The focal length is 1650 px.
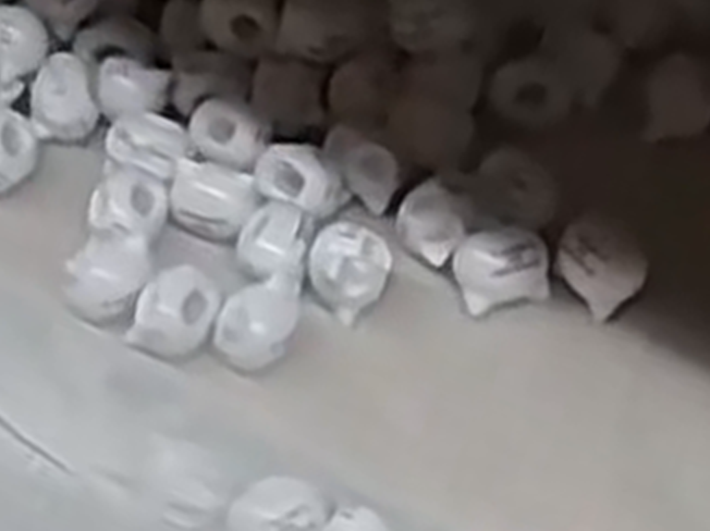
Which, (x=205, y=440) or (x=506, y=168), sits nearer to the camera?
(x=205, y=440)

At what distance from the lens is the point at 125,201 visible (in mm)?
459

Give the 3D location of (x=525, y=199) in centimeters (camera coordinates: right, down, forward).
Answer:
(4.8, -1.9, 47.2)

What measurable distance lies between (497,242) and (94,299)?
0.365 feet

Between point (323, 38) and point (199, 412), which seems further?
point (323, 38)

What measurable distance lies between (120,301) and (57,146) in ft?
0.228

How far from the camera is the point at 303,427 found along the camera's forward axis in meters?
0.432

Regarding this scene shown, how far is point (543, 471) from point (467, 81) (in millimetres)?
134

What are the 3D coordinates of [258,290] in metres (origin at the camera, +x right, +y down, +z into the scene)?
(-0.026, 0.007, 0.440)

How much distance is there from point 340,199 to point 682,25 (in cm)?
13.1

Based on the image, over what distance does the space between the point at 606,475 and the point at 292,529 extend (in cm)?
8.3

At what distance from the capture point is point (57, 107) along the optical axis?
48.9 centimetres

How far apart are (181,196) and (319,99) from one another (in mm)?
57

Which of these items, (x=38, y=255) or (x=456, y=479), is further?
(x=38, y=255)

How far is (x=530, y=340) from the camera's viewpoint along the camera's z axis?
45.1cm

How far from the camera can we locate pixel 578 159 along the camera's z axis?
498 millimetres

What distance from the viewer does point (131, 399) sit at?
0.438m

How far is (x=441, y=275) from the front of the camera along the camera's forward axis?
46.1cm

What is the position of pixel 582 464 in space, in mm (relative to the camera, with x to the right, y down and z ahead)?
(59, 51, 427)

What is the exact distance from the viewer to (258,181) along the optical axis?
47.0cm

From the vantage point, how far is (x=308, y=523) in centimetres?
41.0
